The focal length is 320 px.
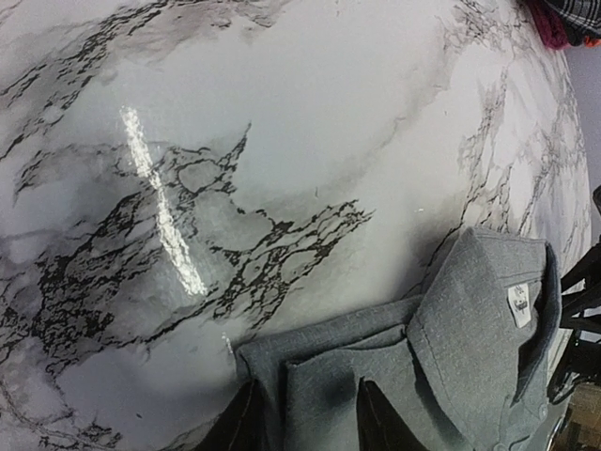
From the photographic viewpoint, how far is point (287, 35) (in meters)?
0.100

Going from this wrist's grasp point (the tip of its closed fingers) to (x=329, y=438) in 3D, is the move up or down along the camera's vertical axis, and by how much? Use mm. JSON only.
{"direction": "down", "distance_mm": 24}

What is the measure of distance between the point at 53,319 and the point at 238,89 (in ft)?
0.293

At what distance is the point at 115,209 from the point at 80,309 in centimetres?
3.0

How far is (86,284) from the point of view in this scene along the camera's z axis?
0.238ft

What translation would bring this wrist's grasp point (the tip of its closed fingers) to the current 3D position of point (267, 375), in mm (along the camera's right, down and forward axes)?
(-14, -6, 3)

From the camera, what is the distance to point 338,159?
0.114m

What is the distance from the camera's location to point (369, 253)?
0.124 meters

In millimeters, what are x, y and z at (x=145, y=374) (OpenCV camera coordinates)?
(-49, 43, 82)

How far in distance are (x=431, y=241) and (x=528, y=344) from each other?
4.35 inches

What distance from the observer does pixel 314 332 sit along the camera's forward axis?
0.108 meters

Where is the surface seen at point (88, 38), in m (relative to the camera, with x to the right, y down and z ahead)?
(-0.064, -0.057, 0.066)

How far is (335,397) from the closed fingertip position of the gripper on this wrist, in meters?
0.014

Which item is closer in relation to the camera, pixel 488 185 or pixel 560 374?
pixel 488 185

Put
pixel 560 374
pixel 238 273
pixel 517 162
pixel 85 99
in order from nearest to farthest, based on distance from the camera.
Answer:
pixel 85 99, pixel 238 273, pixel 517 162, pixel 560 374

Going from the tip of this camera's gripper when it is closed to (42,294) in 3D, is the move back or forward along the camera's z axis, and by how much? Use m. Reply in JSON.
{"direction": "back", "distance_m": 0.028}

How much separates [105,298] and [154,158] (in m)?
0.042

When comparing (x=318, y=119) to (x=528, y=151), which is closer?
(x=318, y=119)

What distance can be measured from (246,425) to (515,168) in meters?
0.238

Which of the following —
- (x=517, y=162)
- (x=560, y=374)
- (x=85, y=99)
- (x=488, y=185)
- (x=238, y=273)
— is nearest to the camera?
(x=85, y=99)

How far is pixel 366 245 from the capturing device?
0.123 metres

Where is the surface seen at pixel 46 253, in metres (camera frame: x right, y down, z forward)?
(-0.071, 0.006, 0.066)

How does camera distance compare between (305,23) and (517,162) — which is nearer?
(305,23)

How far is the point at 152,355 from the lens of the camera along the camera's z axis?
83mm

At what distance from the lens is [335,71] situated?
0.111 m

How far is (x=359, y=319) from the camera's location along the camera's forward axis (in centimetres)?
11.6

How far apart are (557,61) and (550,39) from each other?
7.3 cm
